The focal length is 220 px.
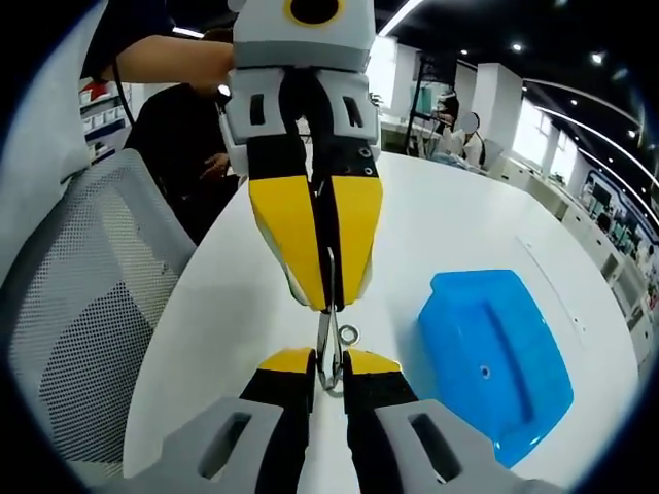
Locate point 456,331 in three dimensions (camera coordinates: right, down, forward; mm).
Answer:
(89, 57, 129)

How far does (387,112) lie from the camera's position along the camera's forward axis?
322.7 cm

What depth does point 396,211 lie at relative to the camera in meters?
0.352

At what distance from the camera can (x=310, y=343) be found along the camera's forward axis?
16.7 cm

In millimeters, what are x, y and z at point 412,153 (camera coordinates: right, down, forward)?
(858, -1043, 2040)

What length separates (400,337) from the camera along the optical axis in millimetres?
177

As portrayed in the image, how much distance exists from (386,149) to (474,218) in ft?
6.575

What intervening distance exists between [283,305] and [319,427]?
11.3 cm

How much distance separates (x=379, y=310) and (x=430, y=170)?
57.7cm

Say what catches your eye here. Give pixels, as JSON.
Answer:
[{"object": "tweezers", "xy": [331, 345]}]

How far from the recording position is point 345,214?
7.6cm

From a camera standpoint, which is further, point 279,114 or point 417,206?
point 417,206

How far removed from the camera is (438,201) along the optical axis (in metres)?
0.412

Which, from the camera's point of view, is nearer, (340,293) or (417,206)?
(340,293)

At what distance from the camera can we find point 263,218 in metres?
0.070

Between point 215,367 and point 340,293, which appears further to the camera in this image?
point 215,367

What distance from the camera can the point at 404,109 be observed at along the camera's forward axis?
3171mm

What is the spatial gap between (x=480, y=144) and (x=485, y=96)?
2.327 meters
